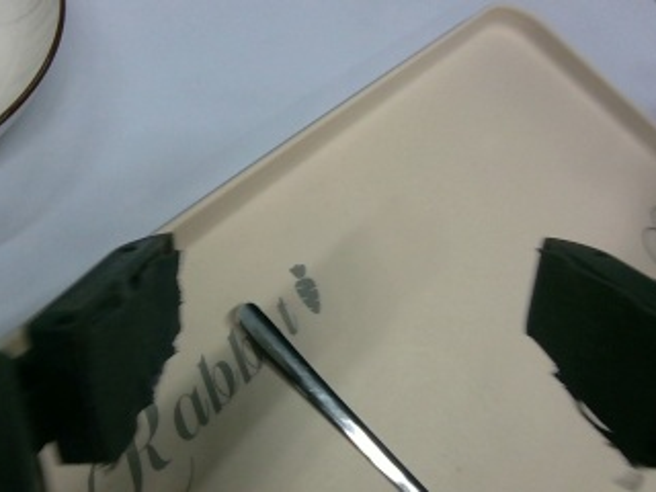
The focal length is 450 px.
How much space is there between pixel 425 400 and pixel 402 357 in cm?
1.8

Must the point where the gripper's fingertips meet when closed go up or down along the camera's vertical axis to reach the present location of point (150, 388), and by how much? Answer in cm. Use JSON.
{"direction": "down", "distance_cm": 1.9}

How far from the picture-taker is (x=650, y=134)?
293mm

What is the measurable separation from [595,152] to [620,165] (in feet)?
0.063

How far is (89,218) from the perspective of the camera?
155 mm

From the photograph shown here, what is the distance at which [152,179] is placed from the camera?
170 mm

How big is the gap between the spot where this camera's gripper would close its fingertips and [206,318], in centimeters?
6.4

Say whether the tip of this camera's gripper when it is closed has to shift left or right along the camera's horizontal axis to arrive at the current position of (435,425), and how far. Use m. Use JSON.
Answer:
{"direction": "right", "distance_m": 0.034}

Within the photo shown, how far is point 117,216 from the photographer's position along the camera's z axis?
0.159 metres

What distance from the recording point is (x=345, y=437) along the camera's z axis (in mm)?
153

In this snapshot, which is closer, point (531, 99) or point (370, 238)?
point (370, 238)

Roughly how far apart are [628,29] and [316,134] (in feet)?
1.074

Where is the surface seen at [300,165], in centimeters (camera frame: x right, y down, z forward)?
(-1.2, -3.5, 19.2)

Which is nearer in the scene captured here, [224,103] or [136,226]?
[136,226]

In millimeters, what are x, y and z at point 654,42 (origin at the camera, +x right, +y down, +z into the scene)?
(269, -168, 373)

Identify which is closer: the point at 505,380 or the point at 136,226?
the point at 136,226

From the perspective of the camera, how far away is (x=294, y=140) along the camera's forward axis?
0.186 m

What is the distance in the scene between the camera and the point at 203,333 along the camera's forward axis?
0.150m

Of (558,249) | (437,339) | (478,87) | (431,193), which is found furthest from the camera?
(478,87)

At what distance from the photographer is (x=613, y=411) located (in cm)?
7.4

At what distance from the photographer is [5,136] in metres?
0.156

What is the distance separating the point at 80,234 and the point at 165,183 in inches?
1.42

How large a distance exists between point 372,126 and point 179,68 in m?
0.093

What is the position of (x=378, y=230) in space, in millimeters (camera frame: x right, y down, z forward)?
(22, -7, 194)

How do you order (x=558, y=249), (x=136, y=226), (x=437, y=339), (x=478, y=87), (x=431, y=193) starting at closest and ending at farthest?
(x=558, y=249), (x=136, y=226), (x=437, y=339), (x=431, y=193), (x=478, y=87)

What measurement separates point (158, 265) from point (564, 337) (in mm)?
79

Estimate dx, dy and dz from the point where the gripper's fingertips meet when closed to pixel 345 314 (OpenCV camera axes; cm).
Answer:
(0.1, 1.9, 5.9)
